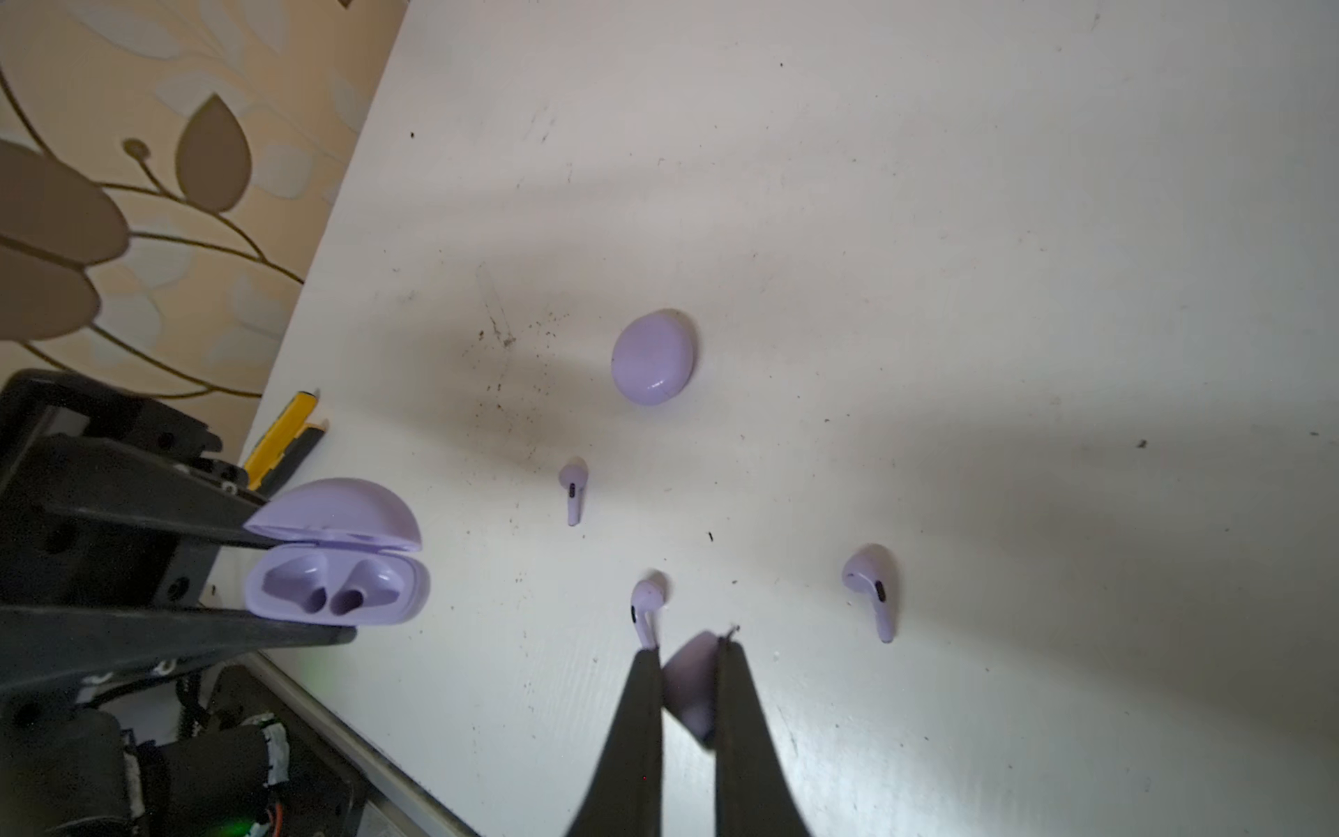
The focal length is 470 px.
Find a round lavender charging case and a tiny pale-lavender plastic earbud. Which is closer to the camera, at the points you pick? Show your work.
Round lavender charging case: pixel (337, 577), depth ≈ 14.6 cm
Tiny pale-lavender plastic earbud: pixel (574, 475), depth ≈ 27.4 cm
Depths: 14.6 < 27.4
Answer: round lavender charging case
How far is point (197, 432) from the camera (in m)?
0.18
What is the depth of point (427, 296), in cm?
40.3
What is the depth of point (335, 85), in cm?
57.9
